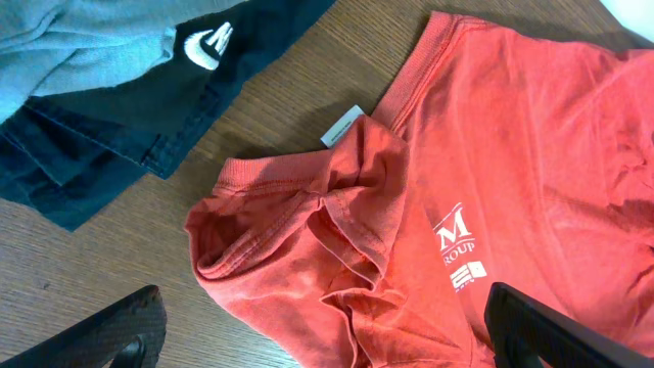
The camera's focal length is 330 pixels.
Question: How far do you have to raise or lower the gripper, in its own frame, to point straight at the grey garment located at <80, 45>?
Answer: 6.5 centimetres up

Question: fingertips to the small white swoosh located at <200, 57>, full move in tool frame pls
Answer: 5.5 centimetres left / 5.8 centimetres up / 8.5 centimetres forward

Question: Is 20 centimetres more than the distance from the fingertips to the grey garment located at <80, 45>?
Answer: Yes

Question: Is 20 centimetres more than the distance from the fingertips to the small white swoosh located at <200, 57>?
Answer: Yes

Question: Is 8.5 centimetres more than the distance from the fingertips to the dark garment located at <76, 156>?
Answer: No

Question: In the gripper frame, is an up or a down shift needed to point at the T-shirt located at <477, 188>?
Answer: Down

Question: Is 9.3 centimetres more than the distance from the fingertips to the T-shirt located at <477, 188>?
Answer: No

